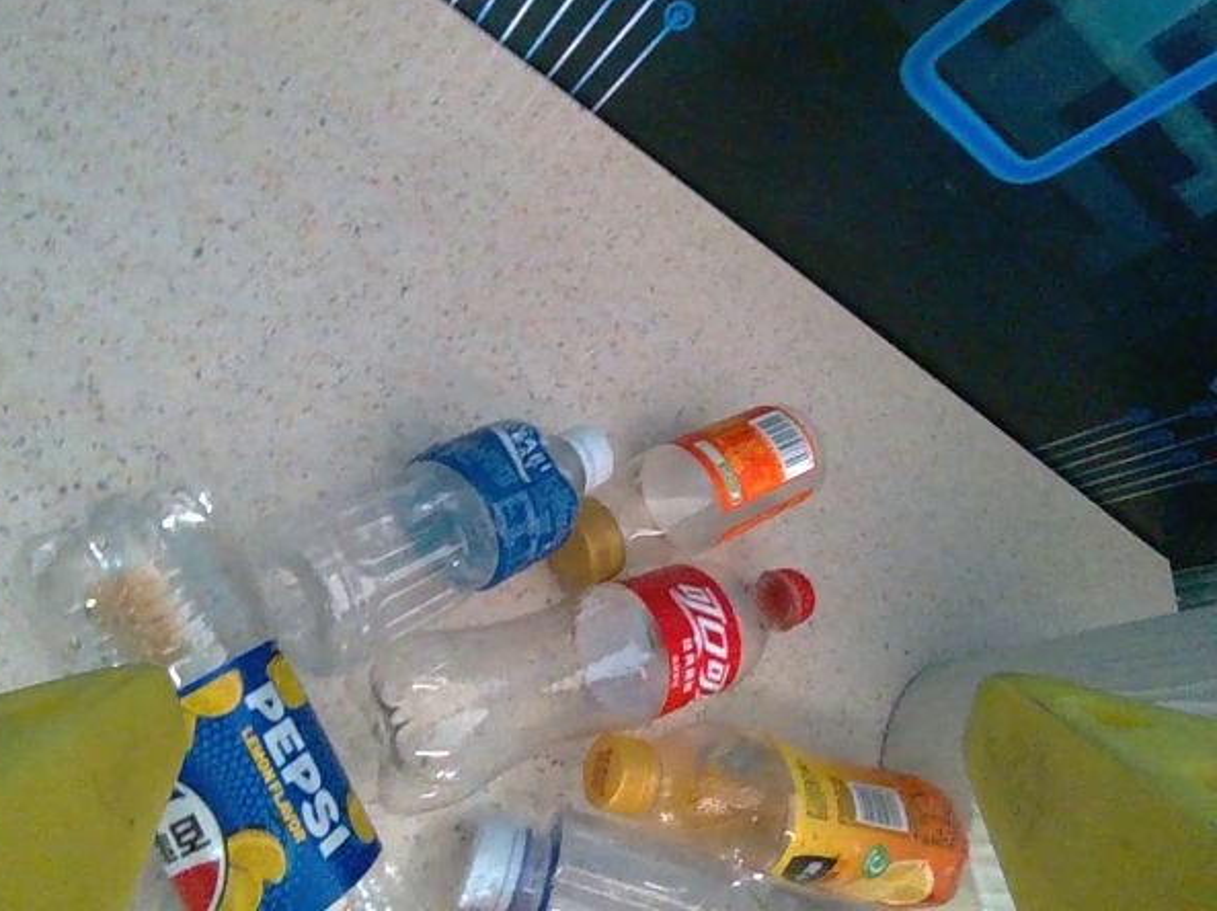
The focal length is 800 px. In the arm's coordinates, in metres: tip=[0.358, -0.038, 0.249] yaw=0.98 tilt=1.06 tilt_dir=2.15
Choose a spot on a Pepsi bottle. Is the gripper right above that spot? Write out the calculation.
Pepsi bottle: at (263, 799)
Where the gripper would land: (210, 764)
Gap right in the image ≈ 0.016 m
Gap up in the image ≈ -0.008 m
Image right, in the arm's axes = (cos(yaw), sin(yaw)) = (cos(0.98), sin(0.98)) = (0.557, 0.830)
Image up, in the arm's axes = (-sin(yaw), cos(yaw)) = (-0.830, 0.557)
Move = gap right × image right + gap up × image up = 0.016 × (0.557, 0.830) + (-0.008) × (-0.830, 0.557) = (0.016, 0.009) m
Goal = tip + move = (0.358, -0.038) + (0.016, 0.009) = (0.374, -0.029) m
Length of the move = √(0.016² + 0.009²) = 0.018 m
Lined up (within 0.02 m)? 0.018 < 0.02, so yes
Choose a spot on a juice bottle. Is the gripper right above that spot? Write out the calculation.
Juice bottle: at (797, 813)
Where the gripper would land: (210, 764)
Gap right in the image ≈ 0.237 m
Gap up in the image ≈ -0.010 m
Image right, in the arm's axes = (cos(yaw), sin(yaw)) = (cos(0.98), sin(0.98)) = (0.557, 0.830)
Image up, in the arm's axes = (-sin(yaw), cos(yaw)) = (-0.830, 0.557)
Move = gap right × image right + gap up × image up = 0.237 × (0.557, 0.830) + (-0.010) × (-0.830, 0.557) = (0.140, 0.191) m
Goal = tip + move = (0.358, -0.038) + (0.140, 0.191) = (0.498, 0.153) m
Length of the move = √(0.140² + 0.191²) = 0.237 m
Lined up (within 0.02 m)? 0.237 ≥ 0.02, so no
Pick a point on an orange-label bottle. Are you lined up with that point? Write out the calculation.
Orange-label bottle: at (725, 477)
Where the gripper would land: (210, 764)
Gap right in the image ≈ 0.209 m
Gap up in the image ≈ 0.137 m
Image right, in the arm's axes = (cos(yaw), sin(yaw)) = (cos(0.98), sin(0.98)) = (0.557, 0.830)
Image up, in the arm's axes = (-sin(yaw), cos(yaw)) = (-0.830, 0.557)
Move = gap right × image right + gap up × image up = 0.209 × (0.557, 0.830) + 0.137 × (-0.830, 0.557) = (0.003, 0.250) m
Goal = tip + move = (0.358, -0.038) + (0.003, 0.250) = (0.361, 0.212) m
Length of the move = √(0.003² + 0.250²) = 0.250 m
Lined up (within 0.02 m)? 0.250 ≥ 0.02, so no
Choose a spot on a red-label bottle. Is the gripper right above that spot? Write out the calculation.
Red-label bottle: at (581, 676)
Where the gripper would land: (210, 764)
Gap right in the image ≈ 0.134 m
Gap up in the image ≈ 0.038 m
Image right, in the arm's axes = (cos(yaw), sin(yaw)) = (cos(0.98), sin(0.98)) = (0.557, 0.830)
Image up, in the arm's axes = (-sin(yaw), cos(yaw)) = (-0.830, 0.557)
Move = gap right × image right + gap up × image up = 0.134 × (0.557, 0.830) + 0.038 × (-0.830, 0.557) = (0.043, 0.132) m
Goal = tip + move = (0.358, -0.038) + (0.043, 0.132) = (0.401, 0.094) m
Length of the move = √(0.043² + 0.132²) = 0.139 m
Lined up (within 0.02 m)? 0.139 ≥ 0.02, so no
